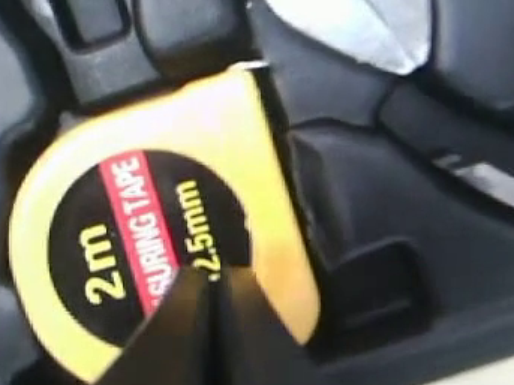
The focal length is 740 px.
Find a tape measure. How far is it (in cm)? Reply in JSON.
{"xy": [164, 183], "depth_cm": 14.5}
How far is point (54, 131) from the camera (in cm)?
15.2
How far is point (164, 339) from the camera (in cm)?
9.0
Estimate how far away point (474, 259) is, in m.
0.146
